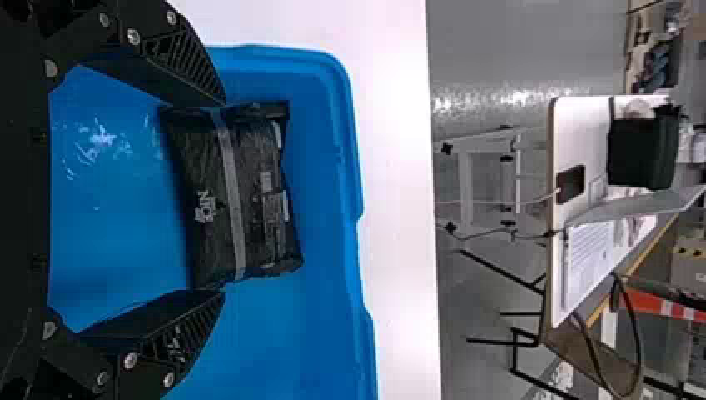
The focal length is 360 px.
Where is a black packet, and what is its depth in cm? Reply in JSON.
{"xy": [223, 140], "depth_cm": 24.4}
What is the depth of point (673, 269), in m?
6.175
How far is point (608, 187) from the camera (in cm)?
112.4
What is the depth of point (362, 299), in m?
0.291
